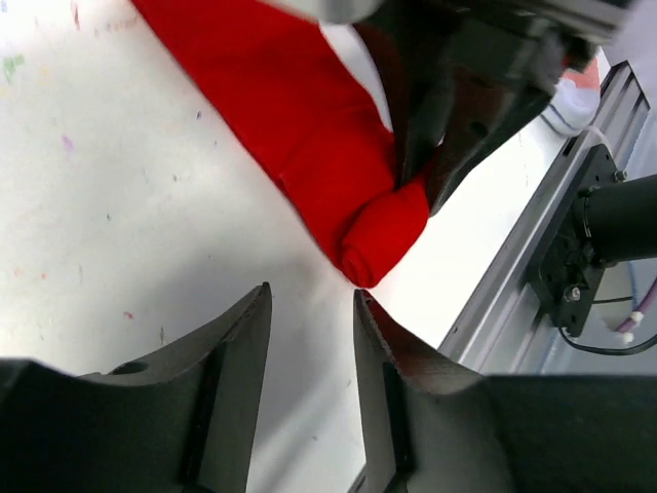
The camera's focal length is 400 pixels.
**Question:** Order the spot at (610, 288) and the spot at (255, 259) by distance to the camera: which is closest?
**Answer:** the spot at (255, 259)

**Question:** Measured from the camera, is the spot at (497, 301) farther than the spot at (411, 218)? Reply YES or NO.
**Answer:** YES

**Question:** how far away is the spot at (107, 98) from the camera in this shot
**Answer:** approximately 15.2 centimetres

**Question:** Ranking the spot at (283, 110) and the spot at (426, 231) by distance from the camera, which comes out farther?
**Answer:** the spot at (426, 231)

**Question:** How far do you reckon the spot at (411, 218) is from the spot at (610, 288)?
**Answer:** approximately 27.0 centimetres

